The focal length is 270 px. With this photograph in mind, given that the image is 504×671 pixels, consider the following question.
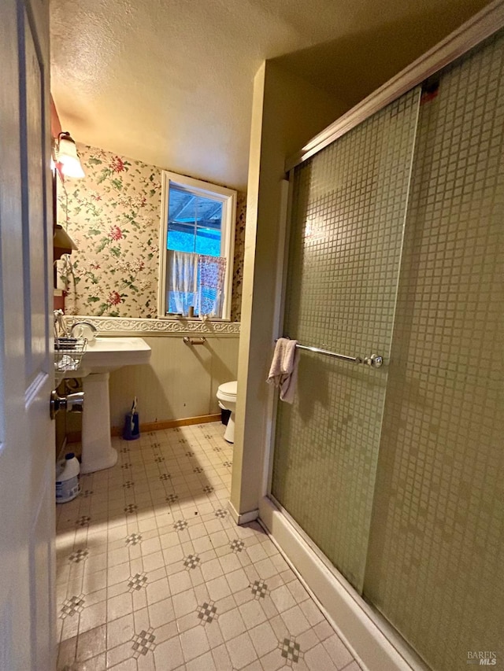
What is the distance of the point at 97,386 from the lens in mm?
1779

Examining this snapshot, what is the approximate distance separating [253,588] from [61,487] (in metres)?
1.14

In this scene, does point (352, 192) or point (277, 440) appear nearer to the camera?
point (352, 192)

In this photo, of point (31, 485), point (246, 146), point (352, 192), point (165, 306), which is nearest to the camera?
point (31, 485)

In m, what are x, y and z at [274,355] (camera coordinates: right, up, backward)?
(0.11, -0.10, -1.31)

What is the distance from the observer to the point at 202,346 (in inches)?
99.0

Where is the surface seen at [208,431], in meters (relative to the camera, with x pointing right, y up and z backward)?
(-0.40, -0.88, -2.43)

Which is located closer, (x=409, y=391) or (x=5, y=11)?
(x=5, y=11)

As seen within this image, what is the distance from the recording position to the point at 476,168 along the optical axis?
0.70 metres

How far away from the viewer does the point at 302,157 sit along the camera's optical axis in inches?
48.6

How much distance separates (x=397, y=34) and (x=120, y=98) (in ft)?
4.62

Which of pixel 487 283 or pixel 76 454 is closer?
pixel 487 283

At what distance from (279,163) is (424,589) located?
1.72 meters

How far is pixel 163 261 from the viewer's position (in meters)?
2.27

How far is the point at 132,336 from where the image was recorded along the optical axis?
2.20m

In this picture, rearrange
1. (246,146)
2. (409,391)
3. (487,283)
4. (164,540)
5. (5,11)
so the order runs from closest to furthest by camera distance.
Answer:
(5,11) → (487,283) → (409,391) → (164,540) → (246,146)

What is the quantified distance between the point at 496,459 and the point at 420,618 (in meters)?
0.57

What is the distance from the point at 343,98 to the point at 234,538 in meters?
2.42

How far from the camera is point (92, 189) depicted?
6.54ft

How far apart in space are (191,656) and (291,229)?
1716mm

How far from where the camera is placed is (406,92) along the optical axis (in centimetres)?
85

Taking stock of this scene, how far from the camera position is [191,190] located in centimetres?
238

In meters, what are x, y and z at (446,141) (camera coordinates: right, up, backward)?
(0.56, 0.56, -0.76)
